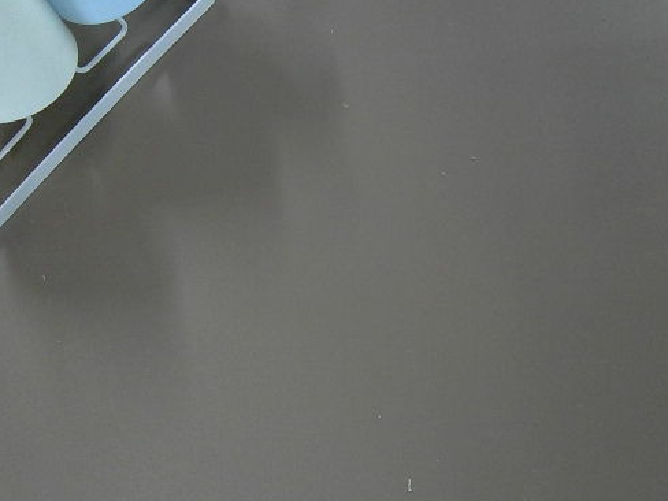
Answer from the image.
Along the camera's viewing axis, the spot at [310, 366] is 15.7 inches out.
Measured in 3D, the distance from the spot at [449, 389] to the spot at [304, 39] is 9.8 inches.
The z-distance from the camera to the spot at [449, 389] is 15.3 inches.
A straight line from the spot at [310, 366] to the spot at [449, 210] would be 5.2 inches long.
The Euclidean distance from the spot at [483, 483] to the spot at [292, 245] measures 7.4 inches.
